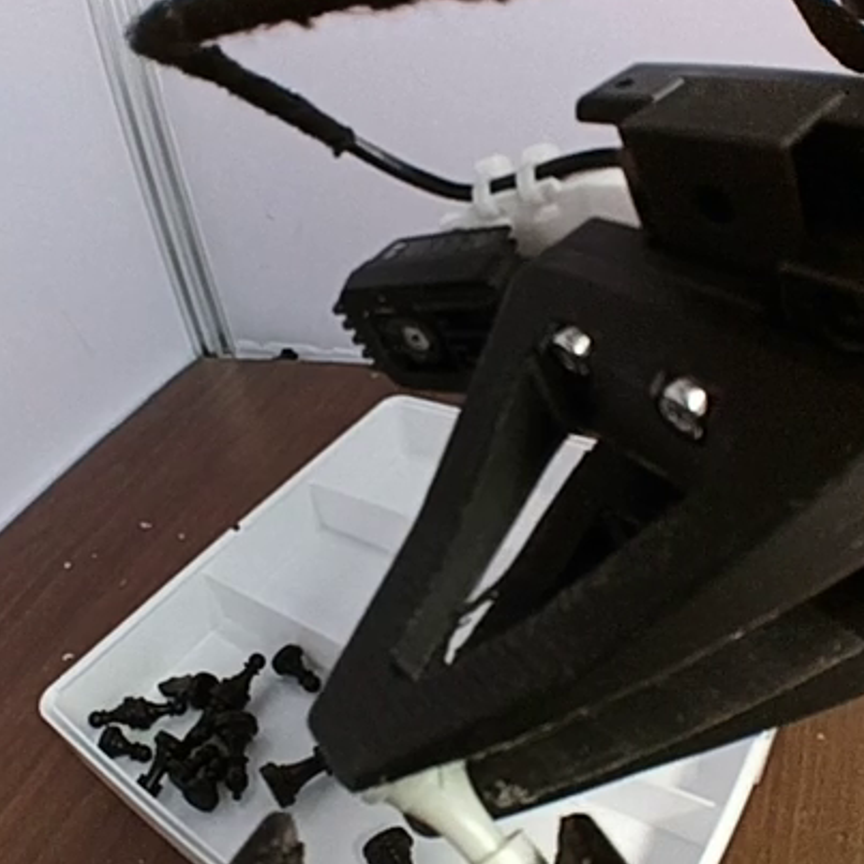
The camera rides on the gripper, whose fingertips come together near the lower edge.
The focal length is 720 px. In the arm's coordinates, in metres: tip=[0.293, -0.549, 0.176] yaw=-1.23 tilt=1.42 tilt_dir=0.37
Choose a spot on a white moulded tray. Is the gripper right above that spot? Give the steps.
White moulded tray: at (296, 571)
Spot straight below the gripper: (430, 847)
Error right in the picture ≈ -0.099 m
Error up in the picture ≈ 0.242 m
Picture right, in the arm's axes = (cos(yaw), sin(yaw)) = (cos(-1.23), sin(-1.23)) = (0.334, -0.942)
Picture up, in the arm's axes = (-sin(yaw), cos(yaw)) = (0.942, 0.334)
Move = error right × picture right + error up × picture up = -0.099 × (0.334, -0.942) + 0.242 × (0.942, 0.334) = (0.195, 0.174) m
New position = tip + move = (0.293, -0.549) + (0.195, 0.174) = (0.488, -0.375) m
Distance to move = √(0.195² + 0.174²) = 0.261 m
Lined up (within 0.02 m)? 0.261 ≥ 0.02, so no
